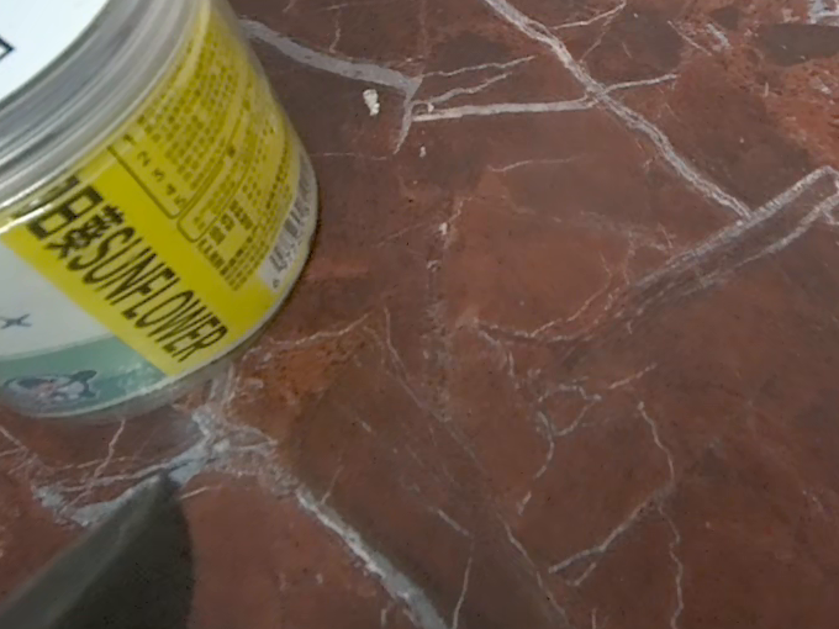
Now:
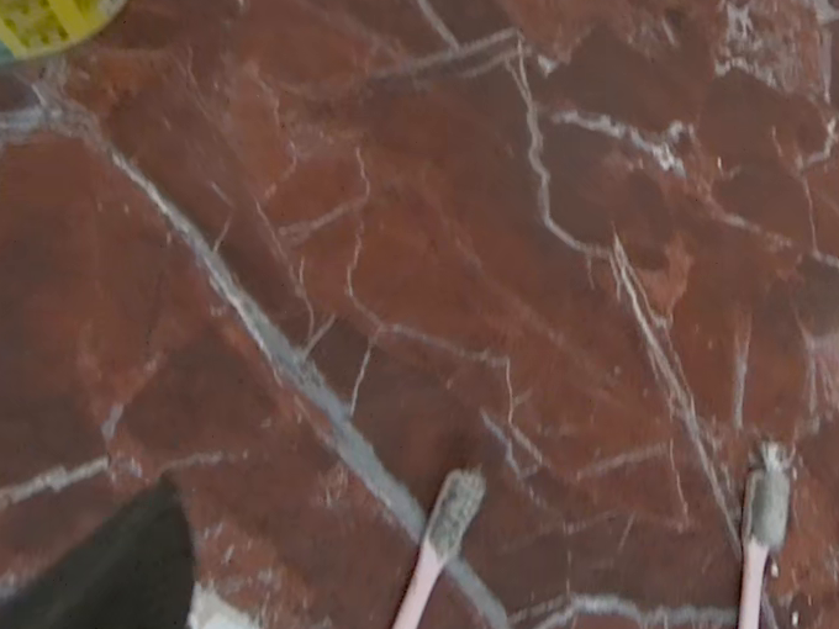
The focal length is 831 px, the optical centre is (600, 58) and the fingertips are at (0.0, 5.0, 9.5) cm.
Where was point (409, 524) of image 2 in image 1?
out of view
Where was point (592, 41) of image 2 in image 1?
out of view
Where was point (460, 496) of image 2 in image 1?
out of view
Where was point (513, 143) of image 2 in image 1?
out of view
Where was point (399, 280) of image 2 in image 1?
[763, 625]
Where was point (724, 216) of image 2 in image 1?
out of view
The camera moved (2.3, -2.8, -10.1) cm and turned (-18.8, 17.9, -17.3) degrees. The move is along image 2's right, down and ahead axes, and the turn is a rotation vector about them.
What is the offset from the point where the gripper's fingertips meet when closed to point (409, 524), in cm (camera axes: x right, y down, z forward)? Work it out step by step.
Match in image 1: out of view, so can't triangulate
Depth by eye ≈ 25.1 cm
Right of the camera ≈ -5.8 cm
Down from the camera ≈ 13.2 cm
Offset = (right, down, depth) - fingertips = (-5.8, 13.2, 25.1) - (0.0, 5.0, 9.5) = (-5.8, 8.2, 15.6) cm
Is that point where the fingertips would close? no
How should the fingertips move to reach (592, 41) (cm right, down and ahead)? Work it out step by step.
Match in image 1: out of view, so can't triangulate
Depth by eye ≈ 32.4 cm
Right of the camera = (x - centre x) · depth / focal length = (592 - 600) · 32.4 / 831 = -0.3 cm
Down from the camera = (y - centre y) · depth / focal length = (41 - 58) · 32.4 / 831 = -0.7 cm
Offset = (right, down, depth) - fingertips = (-0.3, -0.7, 32.4) - (0.0, 5.0, 9.5) = (-0.3, -5.7, 22.9) cm
Is that point where the fingertips would close? no
